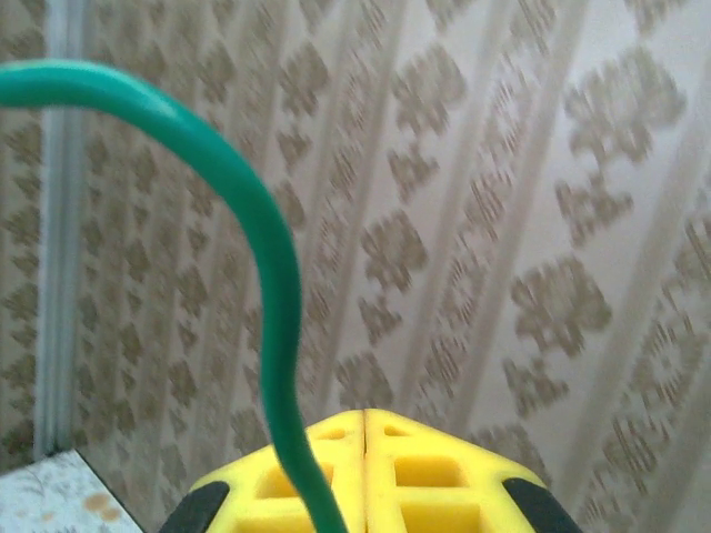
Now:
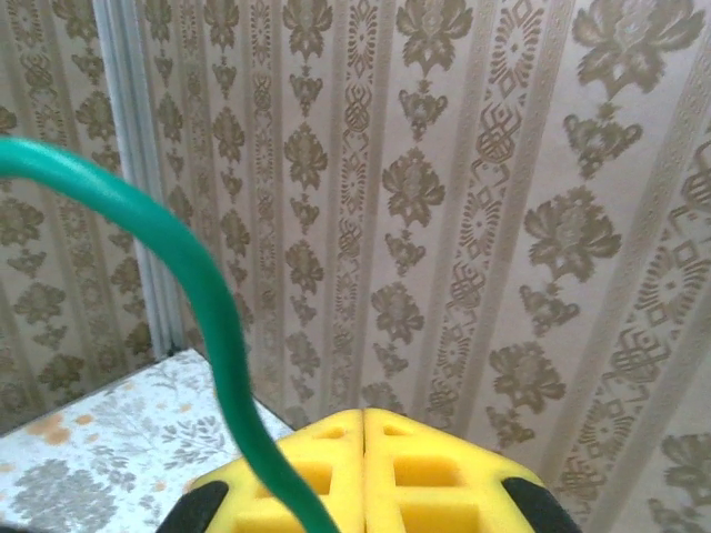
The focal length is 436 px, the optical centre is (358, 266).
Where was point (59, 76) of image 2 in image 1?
out of view
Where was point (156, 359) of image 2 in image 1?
[32, 458]
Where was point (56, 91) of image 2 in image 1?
out of view
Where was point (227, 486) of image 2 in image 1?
on the gripper
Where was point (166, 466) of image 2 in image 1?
out of view
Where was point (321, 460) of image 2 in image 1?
on the gripper
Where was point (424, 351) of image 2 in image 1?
hidden
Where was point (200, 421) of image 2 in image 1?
[58, 531]
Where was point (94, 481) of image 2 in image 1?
out of view
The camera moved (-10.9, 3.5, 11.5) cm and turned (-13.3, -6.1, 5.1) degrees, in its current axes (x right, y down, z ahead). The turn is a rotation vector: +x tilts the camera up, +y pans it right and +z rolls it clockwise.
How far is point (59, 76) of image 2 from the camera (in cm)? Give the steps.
Same point in image 1: out of view, so can't triangulate
Depth by eye ≈ 57.0 cm
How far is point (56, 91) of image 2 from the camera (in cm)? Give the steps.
Same point in image 1: out of view, so can't triangulate
Depth by eye ≈ 57.3 cm
